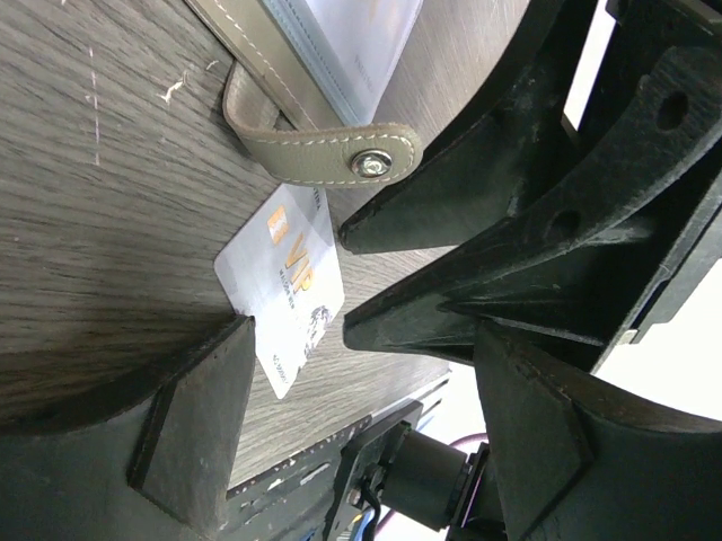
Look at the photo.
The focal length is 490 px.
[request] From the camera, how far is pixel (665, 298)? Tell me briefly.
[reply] The depth is 0.136 metres.
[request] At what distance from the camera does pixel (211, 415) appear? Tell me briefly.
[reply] I'd estimate 0.112 metres.
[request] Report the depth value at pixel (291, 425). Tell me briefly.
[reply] Roughly 0.215 metres.
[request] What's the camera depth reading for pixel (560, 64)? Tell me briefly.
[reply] Close to 0.147 metres.
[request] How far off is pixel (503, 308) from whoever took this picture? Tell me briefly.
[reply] 0.147 metres or so.
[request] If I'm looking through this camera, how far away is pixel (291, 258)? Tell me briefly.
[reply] Pixel (291, 258) sits about 0.166 metres away.
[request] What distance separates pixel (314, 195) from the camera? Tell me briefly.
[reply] Estimated at 0.166 metres.
